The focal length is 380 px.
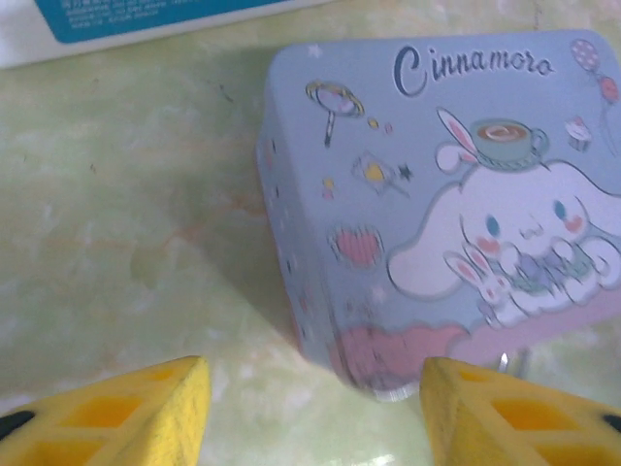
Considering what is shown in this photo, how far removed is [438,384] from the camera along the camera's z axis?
0.268ft

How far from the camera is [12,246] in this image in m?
0.169

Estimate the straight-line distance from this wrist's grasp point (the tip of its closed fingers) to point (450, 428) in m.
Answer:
0.035

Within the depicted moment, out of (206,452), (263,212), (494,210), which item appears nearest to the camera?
(494,210)

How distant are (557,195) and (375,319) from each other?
98 millimetres

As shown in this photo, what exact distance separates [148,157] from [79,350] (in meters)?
0.096

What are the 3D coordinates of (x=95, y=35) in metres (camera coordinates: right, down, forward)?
(-0.102, -0.093, 0.178)

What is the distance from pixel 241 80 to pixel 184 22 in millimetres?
39

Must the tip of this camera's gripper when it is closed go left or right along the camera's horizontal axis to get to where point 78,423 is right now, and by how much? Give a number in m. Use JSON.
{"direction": "left", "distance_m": 0.042}

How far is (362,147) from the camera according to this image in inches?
5.40

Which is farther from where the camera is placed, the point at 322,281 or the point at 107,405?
the point at 322,281

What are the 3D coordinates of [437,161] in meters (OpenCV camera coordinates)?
(0.048, -0.027, 0.144)

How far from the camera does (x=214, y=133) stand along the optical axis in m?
0.205

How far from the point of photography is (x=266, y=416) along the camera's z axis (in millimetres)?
179

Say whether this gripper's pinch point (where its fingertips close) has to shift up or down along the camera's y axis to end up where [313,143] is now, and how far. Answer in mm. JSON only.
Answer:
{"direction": "up", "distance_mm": 61}

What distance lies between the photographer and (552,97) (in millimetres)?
167

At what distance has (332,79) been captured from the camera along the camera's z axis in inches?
5.50

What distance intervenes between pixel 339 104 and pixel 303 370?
0.411 ft

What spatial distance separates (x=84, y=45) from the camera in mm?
183

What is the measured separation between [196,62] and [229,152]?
5.6cm

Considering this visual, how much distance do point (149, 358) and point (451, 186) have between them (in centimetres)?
14.9

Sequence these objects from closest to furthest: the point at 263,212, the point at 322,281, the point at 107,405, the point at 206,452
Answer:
the point at 107,405 < the point at 322,281 < the point at 206,452 < the point at 263,212

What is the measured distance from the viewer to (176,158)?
196mm

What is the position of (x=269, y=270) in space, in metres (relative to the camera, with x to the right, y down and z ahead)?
(-0.021, 0.019, 0.195)

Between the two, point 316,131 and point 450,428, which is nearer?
point 450,428

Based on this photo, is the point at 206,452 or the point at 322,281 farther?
the point at 206,452

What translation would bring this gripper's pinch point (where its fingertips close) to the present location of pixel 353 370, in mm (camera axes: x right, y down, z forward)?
(12, 12, 21)
